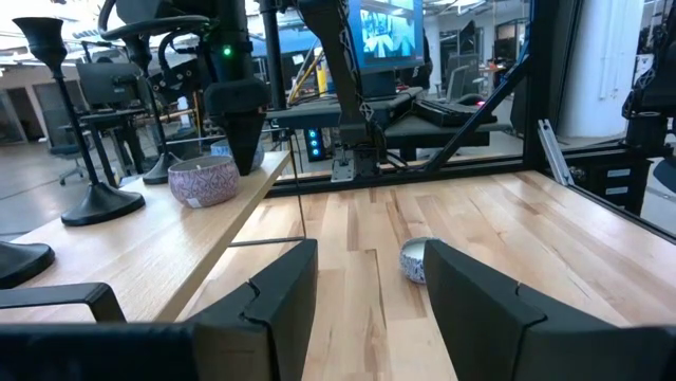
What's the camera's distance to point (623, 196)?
Around 760 mm.
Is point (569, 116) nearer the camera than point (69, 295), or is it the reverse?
It looks like point (69, 295) is nearer.
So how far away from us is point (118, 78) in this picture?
3721 mm, roughly.
